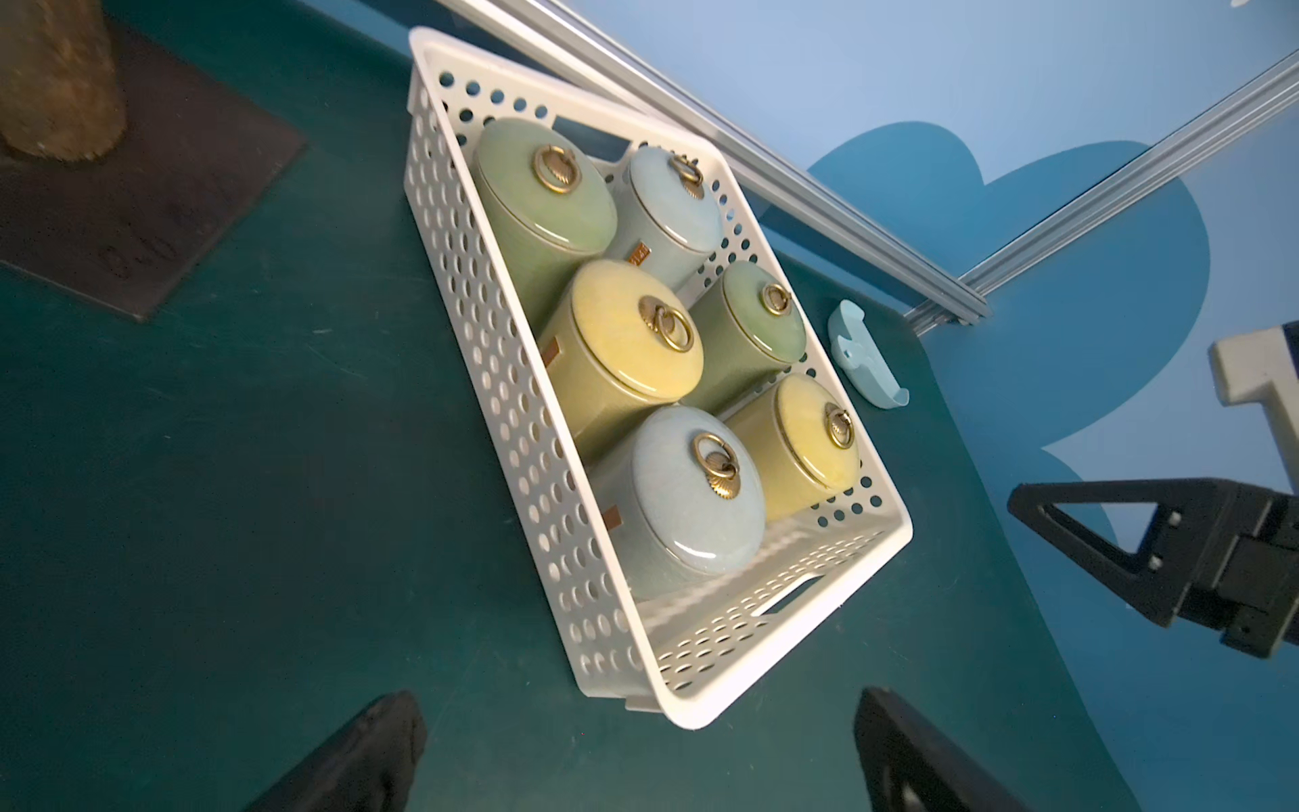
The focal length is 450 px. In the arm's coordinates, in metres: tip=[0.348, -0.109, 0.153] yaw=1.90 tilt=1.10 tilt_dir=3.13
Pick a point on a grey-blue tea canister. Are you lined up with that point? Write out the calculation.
Grey-blue tea canister: pixel (674, 483)
Spot straight below the gripper: (464, 713)
Offset right in the image ≈ 0.050 m
Offset up in the image ≈ 0.079 m
Image right, in the arm's axes = (cos(yaw), sin(yaw)) = (cos(1.90), sin(1.90)) = (-0.323, 0.946)
Image up, in the arm's axes = (-sin(yaw), cos(yaw)) = (-0.946, -0.323)
Move = offset right × image right + offset up × image up = 0.050 × (-0.323, 0.946) + 0.079 × (-0.946, -0.323) = (-0.091, 0.022) m
Target = tip + move = (0.348, -0.109) + (-0.091, 0.022) = (0.257, -0.087) m
Distance to move = √((-0.091)² + 0.022²) = 0.094 m
Lined up (within 0.02 m)? 0.094 ≥ 0.02, so no
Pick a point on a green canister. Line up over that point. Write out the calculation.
Green canister: pixel (548, 201)
Spot straight below the gripper: (464, 713)
Offset right in the image ≈ -0.023 m (as if seen from straight overhead; perspective puts the point's pixel right of the landing spot)
Offset up in the image ≈ 0.198 m
Image right, in the arm's axes = (cos(yaw), sin(yaw)) = (cos(1.90), sin(1.90)) = (-0.323, 0.946)
Image up, in the arm's axes = (-sin(yaw), cos(yaw)) = (-0.946, -0.323)
Move = offset right × image right + offset up × image up = -0.023 × (-0.323, 0.946) + 0.198 × (-0.946, -0.323) = (-0.180, -0.086) m
Target = tip + move = (0.348, -0.109) + (-0.180, -0.086) = (0.168, -0.195) m
Distance to move = √((-0.180)² + (-0.086)²) = 0.199 m
Lined up before the move (within 0.02 m)? 0.199 ≥ 0.02, so no
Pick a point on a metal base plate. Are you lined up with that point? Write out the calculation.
Metal base plate: pixel (110, 227)
Spot straight below the gripper: (464, 713)
Offset right in the image ≈ -0.177 m
Offset up in the image ≈ 0.164 m
Image right, in the arm's axes = (cos(yaw), sin(yaw)) = (cos(1.90), sin(1.90)) = (-0.323, 0.946)
Image up, in the arm's axes = (-sin(yaw), cos(yaw)) = (-0.946, -0.323)
Move = offset right × image right + offset up × image up = -0.177 × (-0.323, 0.946) + 0.164 × (-0.946, -0.323) = (-0.098, -0.220) m
Target = tip + move = (0.348, -0.109) + (-0.098, -0.220) = (0.250, -0.329) m
Distance to move = √((-0.098)² + (-0.220)²) = 0.241 m
Lined up (within 0.02 m)? 0.241 ≥ 0.02, so no
